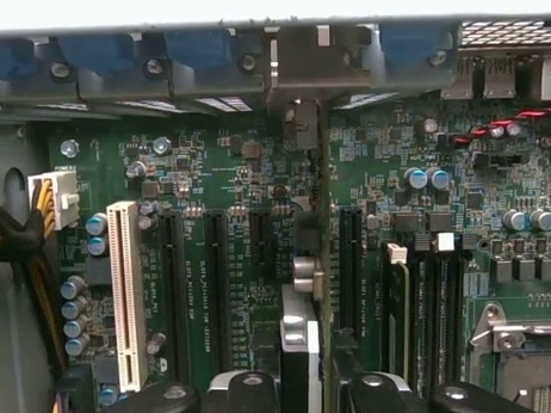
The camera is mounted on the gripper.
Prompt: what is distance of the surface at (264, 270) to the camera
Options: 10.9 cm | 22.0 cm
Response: 22.0 cm

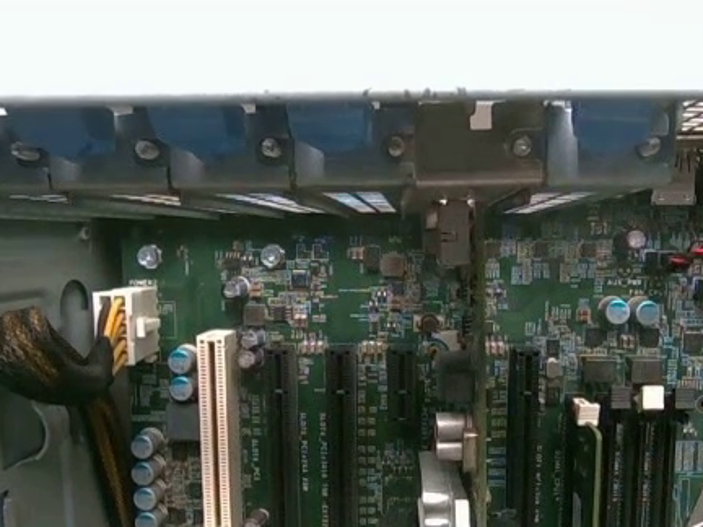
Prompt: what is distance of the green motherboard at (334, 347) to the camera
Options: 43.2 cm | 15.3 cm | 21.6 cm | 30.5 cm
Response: 21.6 cm

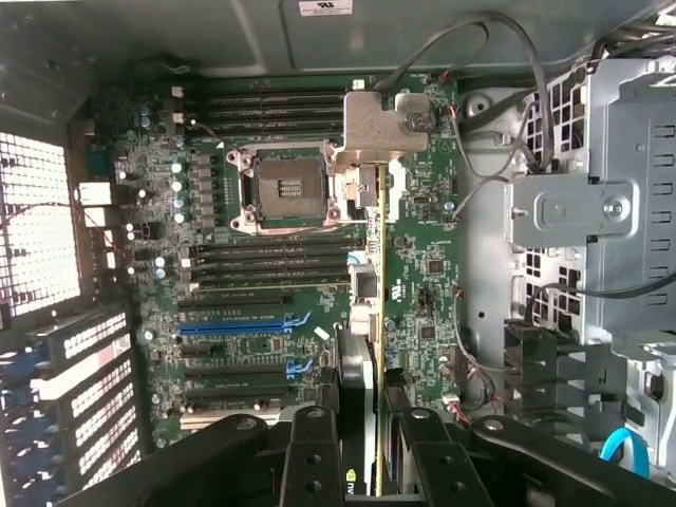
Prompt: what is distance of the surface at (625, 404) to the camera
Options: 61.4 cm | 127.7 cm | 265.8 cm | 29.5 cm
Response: 29.5 cm

